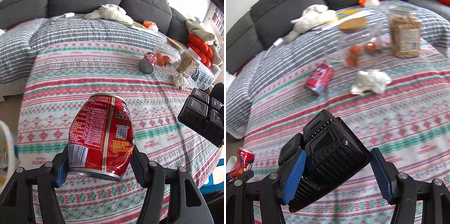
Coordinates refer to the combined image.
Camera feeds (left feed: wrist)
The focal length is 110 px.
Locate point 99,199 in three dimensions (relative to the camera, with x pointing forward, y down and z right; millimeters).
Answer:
(126, 141, -17)

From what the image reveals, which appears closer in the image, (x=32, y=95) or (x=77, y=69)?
(x=32, y=95)

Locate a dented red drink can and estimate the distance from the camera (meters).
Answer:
(103, 132), 0.085 meters

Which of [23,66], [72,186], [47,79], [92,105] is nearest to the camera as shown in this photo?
[92,105]

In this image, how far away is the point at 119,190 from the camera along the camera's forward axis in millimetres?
142

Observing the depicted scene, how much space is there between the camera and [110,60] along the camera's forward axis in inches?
11.98

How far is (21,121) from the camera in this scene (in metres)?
0.155

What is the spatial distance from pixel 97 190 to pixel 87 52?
363 mm

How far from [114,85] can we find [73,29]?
1.022 ft

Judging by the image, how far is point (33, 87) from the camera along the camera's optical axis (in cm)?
19.7

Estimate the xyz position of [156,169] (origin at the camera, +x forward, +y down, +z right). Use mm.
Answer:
(67, 43, 35)

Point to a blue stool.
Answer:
(222,174)

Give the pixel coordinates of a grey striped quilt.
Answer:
(10, 56)

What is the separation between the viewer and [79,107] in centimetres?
20.2

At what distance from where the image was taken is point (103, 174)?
2.78 inches

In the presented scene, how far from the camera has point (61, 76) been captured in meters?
0.228

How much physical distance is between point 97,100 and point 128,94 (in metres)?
0.165

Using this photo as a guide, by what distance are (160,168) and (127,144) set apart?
0.117 ft

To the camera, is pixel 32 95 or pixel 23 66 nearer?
pixel 32 95

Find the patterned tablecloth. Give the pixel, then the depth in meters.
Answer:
[74, 96], 0.210 meters

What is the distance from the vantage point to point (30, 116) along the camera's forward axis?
164 millimetres
